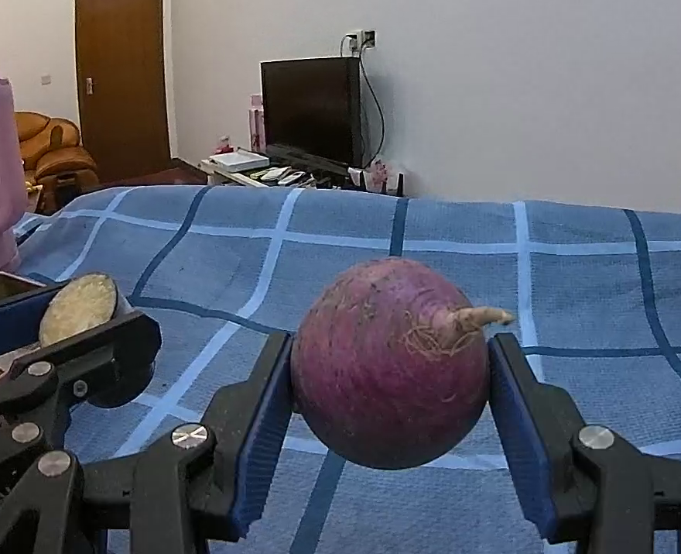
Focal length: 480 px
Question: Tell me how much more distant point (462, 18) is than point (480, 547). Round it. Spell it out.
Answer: One hundred eighteen centimetres

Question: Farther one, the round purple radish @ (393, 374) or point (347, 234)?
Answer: Point (347, 234)

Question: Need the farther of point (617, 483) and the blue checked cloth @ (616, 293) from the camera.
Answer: The blue checked cloth @ (616, 293)

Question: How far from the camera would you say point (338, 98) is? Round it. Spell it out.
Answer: One hundred eighty centimetres

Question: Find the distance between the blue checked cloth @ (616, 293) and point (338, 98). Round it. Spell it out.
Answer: One hundred sixty-six centimetres

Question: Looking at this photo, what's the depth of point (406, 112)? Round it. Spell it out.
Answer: One hundred seventy centimetres

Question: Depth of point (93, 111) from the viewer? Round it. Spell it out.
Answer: Three hundred seventy-two centimetres

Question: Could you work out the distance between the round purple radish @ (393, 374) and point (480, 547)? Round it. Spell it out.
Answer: Thirteen centimetres

